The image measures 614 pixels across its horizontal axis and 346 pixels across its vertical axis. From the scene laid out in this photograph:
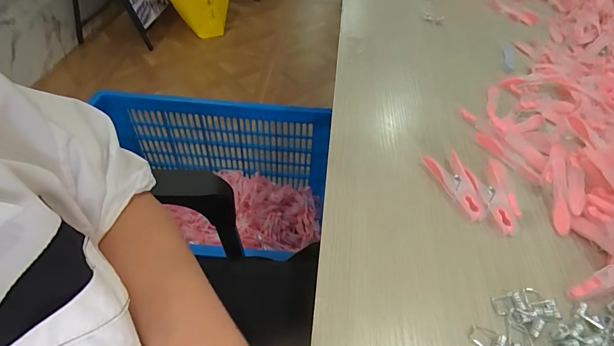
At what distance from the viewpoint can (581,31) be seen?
1.887 feet

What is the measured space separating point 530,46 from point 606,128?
205mm

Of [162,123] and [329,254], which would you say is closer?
[329,254]

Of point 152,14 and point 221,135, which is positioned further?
point 152,14

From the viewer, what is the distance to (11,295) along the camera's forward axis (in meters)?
0.173

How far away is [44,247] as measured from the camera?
182 millimetres

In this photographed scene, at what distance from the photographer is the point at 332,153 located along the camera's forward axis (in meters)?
0.368

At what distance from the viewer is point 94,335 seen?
19.8 cm

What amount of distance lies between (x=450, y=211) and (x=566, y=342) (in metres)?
0.127

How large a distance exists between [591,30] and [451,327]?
56.6 centimetres

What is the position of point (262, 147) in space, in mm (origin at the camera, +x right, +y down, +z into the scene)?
(-133, -75, 1097)

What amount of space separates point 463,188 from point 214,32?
214.7cm

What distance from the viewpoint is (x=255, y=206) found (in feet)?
3.411

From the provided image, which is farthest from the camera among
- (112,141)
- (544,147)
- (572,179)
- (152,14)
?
(152,14)

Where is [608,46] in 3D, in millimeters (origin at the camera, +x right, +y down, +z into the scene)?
(454, -190, 548)

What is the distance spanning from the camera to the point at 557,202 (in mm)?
336

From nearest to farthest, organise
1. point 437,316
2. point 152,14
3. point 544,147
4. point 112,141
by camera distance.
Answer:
point 437,316, point 112,141, point 544,147, point 152,14

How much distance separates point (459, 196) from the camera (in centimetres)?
34.0

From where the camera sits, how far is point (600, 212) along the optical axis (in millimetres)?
317

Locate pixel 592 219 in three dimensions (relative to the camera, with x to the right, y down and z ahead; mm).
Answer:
(250, 41, 319)

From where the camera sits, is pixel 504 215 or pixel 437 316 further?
pixel 504 215

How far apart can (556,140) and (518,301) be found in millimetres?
203

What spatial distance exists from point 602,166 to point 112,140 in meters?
0.448
